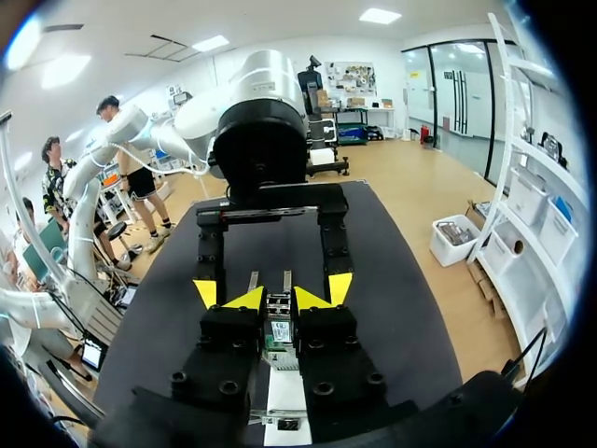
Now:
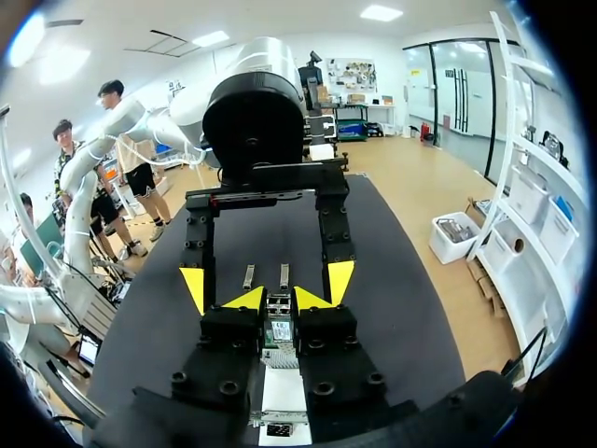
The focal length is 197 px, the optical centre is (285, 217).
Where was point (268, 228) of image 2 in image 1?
[271, 235]
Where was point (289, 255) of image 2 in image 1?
[291, 261]
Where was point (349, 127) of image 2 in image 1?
[349, 131]
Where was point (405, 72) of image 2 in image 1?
[404, 74]
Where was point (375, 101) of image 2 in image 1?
[375, 104]
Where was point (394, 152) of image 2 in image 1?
[394, 155]
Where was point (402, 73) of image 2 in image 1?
[401, 75]
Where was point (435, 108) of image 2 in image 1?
[434, 110]
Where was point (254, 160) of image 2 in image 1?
[260, 180]
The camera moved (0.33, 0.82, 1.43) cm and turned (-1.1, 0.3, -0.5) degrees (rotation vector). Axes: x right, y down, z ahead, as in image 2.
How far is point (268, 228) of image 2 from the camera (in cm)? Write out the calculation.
Match in image 1: (271, 235)
Lens distortion: small
With the camera's turn undone = (271, 235) rotated by (1.1, -0.3, 0.5) degrees = (270, 231)
Parallax in y = 231 - 228 = 3 px, too small to triangulate
Depth ≈ 48.8 cm
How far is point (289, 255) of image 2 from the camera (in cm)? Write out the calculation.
Match in image 1: (291, 261)
Lens distortion: small
With the camera's turn undone = (291, 261) rotated by (1.1, -0.3, 0.5) degrees = (290, 257)
Parallax in y = 257 - 255 = 2 px, too small to triangulate
Depth ≈ 40.3 cm
